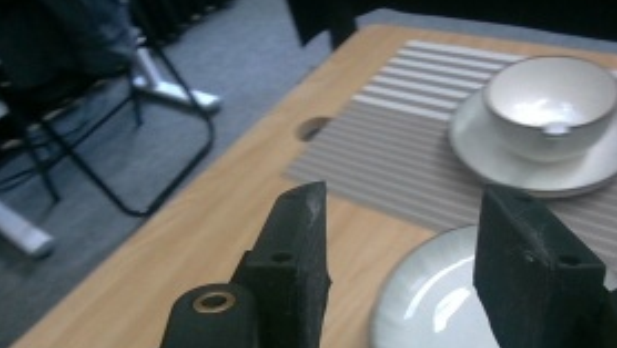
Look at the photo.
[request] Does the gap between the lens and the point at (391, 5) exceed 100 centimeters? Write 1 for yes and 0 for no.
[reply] 1
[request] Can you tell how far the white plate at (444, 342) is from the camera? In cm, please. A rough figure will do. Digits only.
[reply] 34
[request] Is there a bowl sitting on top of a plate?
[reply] Yes
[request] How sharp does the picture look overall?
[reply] Somewhat soft and blurry
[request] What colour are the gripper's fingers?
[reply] The gripper's fingers are a dark grey, close to black.
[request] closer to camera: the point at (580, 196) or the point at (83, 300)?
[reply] point at (580, 196)
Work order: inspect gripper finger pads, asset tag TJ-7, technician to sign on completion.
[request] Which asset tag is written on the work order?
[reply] TJ-7
